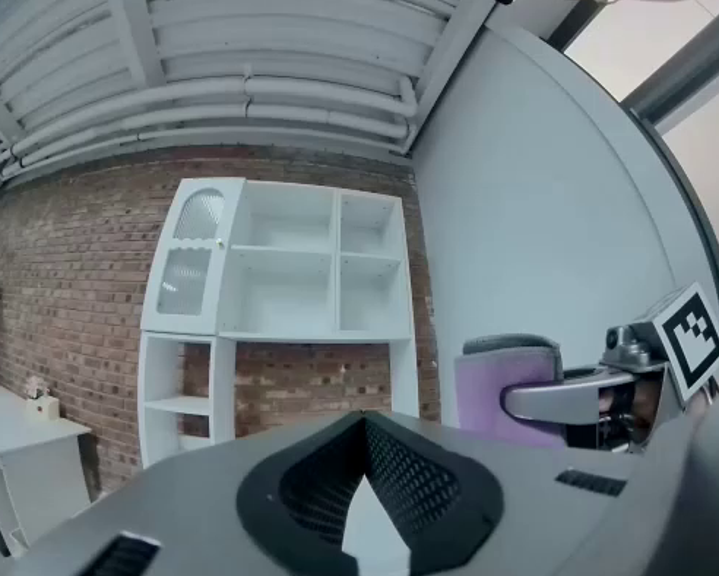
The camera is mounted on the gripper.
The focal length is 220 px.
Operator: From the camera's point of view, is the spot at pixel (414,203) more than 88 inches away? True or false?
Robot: False
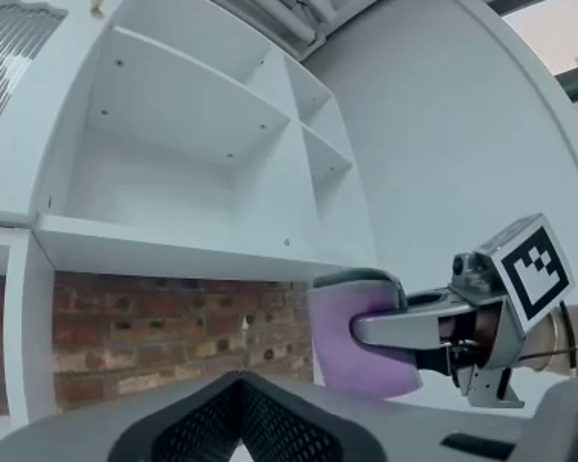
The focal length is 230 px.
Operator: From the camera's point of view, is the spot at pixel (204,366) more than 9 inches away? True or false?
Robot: True
